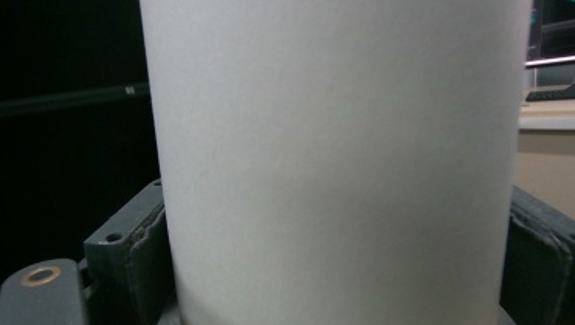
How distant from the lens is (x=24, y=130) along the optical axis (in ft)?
3.15

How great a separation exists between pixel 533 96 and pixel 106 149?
1.62 m

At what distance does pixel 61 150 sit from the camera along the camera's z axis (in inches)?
40.33

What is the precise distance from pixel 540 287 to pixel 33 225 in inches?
48.66

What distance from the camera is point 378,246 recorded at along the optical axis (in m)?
0.05

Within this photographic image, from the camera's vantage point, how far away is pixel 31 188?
0.99 meters

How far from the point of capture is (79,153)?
105.6 centimetres

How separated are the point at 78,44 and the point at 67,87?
13.8 centimetres

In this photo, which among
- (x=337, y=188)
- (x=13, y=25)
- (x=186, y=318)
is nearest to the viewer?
(x=337, y=188)

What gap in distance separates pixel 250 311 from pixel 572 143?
4.720ft

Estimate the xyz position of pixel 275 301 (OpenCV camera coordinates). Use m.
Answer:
(-0.002, 0.024, 0.058)

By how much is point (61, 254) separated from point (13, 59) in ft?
1.91

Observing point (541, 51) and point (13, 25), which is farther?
point (541, 51)

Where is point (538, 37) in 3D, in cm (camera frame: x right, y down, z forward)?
(109.2, -54.3, 143.0)

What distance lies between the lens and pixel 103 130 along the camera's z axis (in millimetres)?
1089

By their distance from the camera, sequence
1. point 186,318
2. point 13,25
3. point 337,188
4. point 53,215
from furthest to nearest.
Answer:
point 53,215 → point 13,25 → point 186,318 → point 337,188

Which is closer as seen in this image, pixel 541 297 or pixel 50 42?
pixel 541 297

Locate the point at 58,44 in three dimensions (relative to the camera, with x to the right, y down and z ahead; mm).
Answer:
(-673, -348, 1008)

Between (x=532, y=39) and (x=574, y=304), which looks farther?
(x=532, y=39)

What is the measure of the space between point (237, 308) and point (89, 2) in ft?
4.18

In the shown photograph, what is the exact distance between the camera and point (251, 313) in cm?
6.0

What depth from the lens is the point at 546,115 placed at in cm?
114.3

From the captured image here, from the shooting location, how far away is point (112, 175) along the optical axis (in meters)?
1.12
